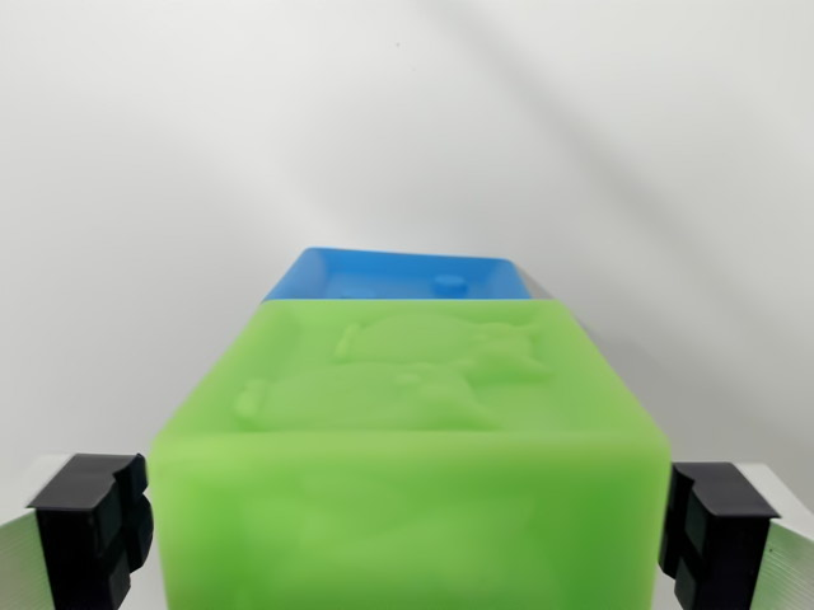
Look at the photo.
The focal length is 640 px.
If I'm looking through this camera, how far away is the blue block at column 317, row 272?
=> 140mm
